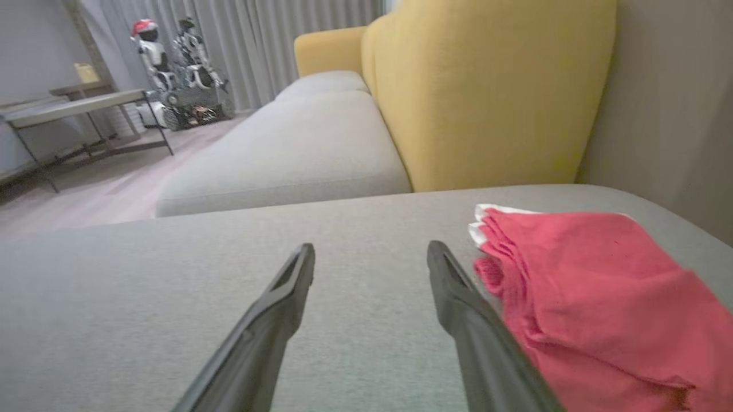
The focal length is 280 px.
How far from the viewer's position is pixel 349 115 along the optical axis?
3.074 feet

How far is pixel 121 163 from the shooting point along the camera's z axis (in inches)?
81.16

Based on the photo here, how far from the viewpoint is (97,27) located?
105.83 inches

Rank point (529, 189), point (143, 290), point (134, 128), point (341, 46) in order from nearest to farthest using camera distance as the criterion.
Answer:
point (143, 290), point (529, 189), point (341, 46), point (134, 128)

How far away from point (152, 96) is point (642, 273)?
4.054 m

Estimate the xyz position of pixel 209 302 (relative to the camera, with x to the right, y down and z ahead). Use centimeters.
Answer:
(-13.9, 6.5, 24.7)

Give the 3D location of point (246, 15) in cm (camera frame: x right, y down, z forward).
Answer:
(-130.9, -233.1, 298.6)

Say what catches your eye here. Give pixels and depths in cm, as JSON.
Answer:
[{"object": "garment", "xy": [590, 286], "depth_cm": 16.6}]

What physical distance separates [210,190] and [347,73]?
2.013 metres

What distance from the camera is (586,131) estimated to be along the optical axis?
0.490m

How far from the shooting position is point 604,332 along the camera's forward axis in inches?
5.94

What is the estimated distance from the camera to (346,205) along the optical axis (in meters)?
0.399

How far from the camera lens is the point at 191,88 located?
287.2 cm

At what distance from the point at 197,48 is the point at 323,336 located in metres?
3.616

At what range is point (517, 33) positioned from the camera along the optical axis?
1.310 ft

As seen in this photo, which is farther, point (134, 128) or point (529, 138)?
point (134, 128)

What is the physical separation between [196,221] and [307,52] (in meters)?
2.663

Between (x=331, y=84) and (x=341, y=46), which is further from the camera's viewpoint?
(x=341, y=46)
